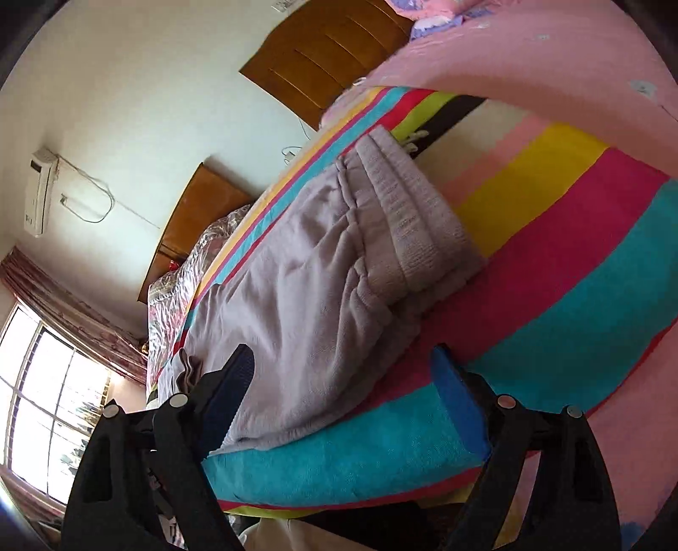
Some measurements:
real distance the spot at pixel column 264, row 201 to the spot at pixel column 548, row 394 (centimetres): 53.4
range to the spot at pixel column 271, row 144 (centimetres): 145.4
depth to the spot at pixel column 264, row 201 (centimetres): 50.4
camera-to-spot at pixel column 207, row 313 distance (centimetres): 39.8
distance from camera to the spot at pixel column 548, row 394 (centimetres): 7.3
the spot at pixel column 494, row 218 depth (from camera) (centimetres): 12.2
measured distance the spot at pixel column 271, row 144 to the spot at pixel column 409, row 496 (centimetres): 173.0
